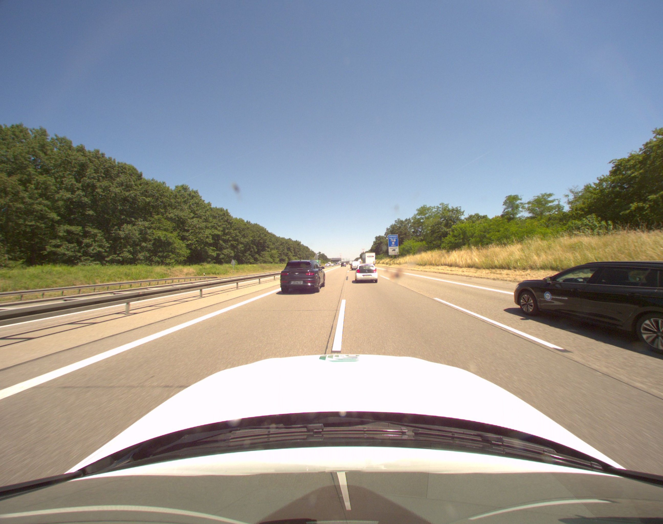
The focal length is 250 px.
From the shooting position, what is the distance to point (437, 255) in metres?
40.5

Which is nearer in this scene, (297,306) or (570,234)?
(297,306)

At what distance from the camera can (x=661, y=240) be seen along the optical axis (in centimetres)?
1186

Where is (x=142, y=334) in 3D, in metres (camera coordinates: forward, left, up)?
(5.66, 4.43, -1.66)

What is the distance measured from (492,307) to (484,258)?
66.1 feet

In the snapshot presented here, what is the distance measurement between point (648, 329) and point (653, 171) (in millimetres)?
22647

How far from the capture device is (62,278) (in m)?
25.0

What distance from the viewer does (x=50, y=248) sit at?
110 feet

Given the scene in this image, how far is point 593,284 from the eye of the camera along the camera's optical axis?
502cm

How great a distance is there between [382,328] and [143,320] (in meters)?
6.69

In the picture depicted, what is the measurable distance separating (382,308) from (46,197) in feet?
179

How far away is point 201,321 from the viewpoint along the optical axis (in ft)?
22.0

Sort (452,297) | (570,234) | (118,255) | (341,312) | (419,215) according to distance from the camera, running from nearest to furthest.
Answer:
(341,312) < (452,297) < (570,234) < (118,255) < (419,215)

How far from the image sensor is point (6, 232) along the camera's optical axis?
30.7 meters

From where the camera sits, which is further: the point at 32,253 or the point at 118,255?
the point at 118,255

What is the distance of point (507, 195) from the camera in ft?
125

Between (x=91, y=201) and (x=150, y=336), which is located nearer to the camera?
(x=150, y=336)

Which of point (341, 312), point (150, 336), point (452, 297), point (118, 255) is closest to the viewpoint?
point (150, 336)

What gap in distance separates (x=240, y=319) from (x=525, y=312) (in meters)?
7.80

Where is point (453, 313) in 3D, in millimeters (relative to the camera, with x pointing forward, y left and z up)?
(6988, -3301, -1463)

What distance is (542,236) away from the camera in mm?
19085

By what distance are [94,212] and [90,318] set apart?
4200cm

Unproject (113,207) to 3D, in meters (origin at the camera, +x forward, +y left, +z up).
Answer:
(40.61, 36.50, 8.61)
